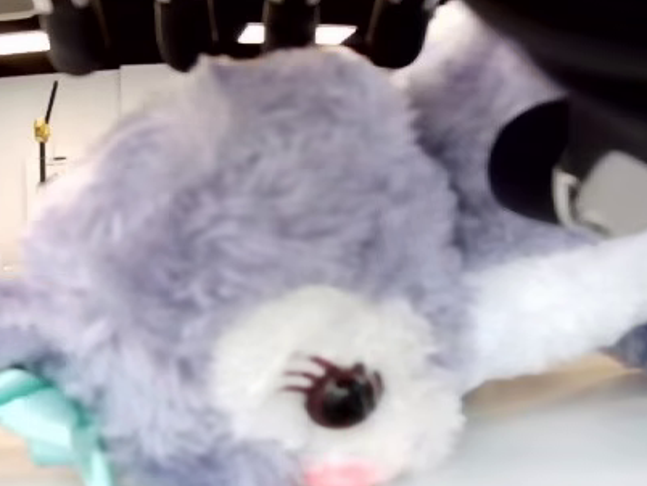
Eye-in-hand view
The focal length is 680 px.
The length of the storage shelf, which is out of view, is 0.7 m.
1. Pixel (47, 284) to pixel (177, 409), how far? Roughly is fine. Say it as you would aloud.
four centimetres
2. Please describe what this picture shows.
The picture shows a close view of a fluffy purple and white plush toy with a dark eye, with black gripper parts along the upper edge of the frame.
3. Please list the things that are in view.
A plush toy, a mint green ribbon, black gripper parts, ceiling lights and a pale wall are in view.
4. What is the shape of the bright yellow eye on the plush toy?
The eye is not yellow; it is dark and round.
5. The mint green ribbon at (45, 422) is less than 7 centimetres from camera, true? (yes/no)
no
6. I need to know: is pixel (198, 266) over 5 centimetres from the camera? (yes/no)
yes
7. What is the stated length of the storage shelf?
It is 0.7 m.
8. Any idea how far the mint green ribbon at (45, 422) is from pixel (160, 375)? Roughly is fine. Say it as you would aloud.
three centimetres
